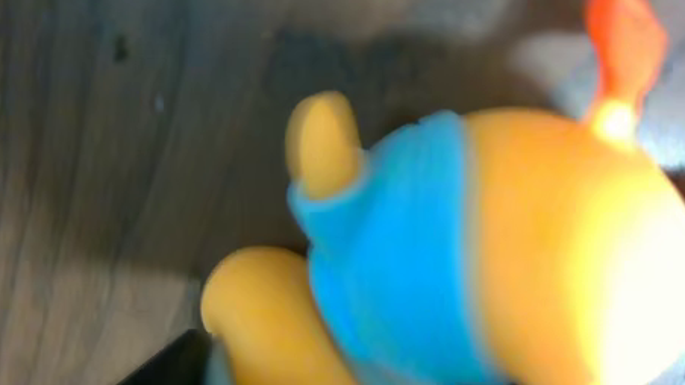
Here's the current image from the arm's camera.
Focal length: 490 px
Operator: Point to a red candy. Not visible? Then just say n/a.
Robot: n/a
